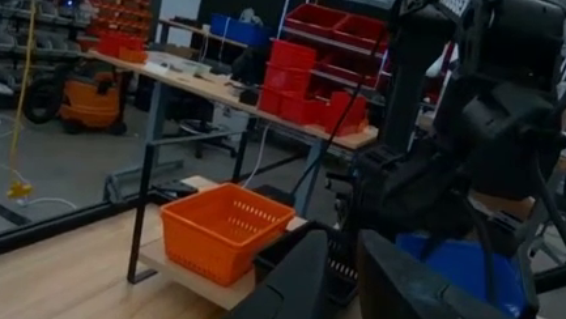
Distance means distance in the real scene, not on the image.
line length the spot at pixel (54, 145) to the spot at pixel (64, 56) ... 0.88 meters
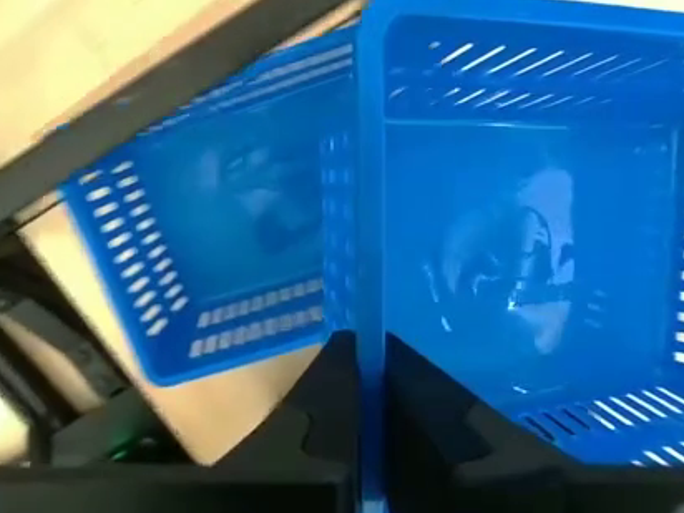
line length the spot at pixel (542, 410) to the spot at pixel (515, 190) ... 0.08 meters
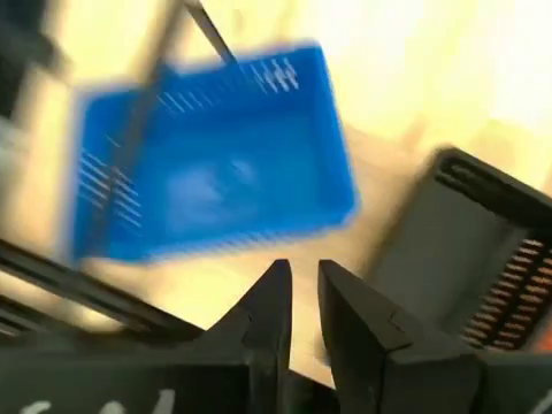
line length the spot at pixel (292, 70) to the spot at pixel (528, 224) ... 0.20 meters
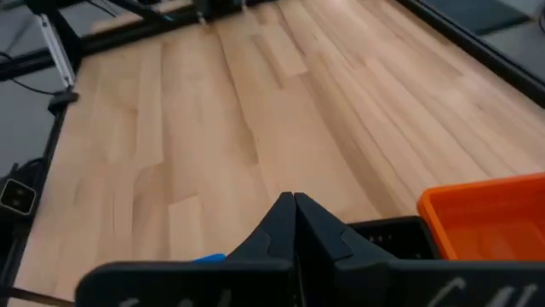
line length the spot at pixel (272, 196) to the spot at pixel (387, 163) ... 0.16 meters
